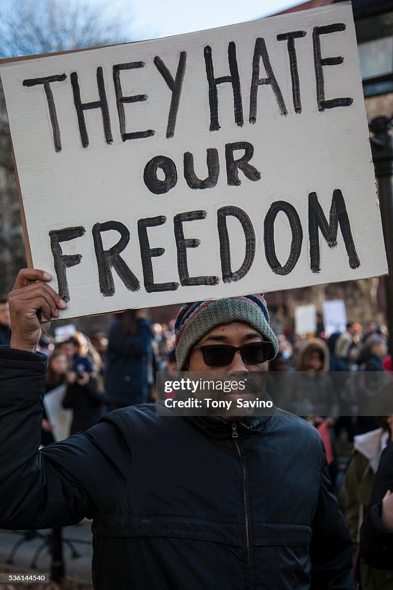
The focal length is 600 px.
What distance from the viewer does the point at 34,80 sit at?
164 centimetres

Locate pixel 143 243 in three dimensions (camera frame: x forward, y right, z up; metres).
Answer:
(1.63, -0.14, 0.14)

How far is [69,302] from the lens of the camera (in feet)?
5.19

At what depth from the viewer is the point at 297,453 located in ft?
5.93

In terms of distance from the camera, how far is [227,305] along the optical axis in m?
1.76

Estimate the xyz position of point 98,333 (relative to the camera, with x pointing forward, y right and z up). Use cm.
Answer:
(1250, -205, -81)

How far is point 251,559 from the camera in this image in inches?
62.4

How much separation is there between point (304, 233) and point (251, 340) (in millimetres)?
356

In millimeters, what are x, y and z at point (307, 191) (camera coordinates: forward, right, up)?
(1614, 299, 278)

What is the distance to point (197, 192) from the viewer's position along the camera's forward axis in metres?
1.64

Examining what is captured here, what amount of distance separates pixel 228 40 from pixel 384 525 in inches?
59.7

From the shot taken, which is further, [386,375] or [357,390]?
[357,390]

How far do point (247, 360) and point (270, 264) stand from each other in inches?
11.8

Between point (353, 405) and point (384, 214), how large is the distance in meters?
4.35

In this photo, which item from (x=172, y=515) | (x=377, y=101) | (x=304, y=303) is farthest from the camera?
(x=304, y=303)

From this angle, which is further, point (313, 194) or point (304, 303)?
point (304, 303)

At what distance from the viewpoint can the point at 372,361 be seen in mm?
6750

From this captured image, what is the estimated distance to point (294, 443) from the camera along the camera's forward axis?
1.82m

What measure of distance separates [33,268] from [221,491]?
2.60 ft

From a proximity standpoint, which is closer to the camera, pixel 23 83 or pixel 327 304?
pixel 23 83

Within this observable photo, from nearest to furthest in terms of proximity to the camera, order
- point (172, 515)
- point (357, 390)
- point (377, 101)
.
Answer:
point (172, 515) → point (357, 390) → point (377, 101)

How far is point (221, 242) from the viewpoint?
1.63 metres

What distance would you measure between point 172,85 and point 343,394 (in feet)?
22.1
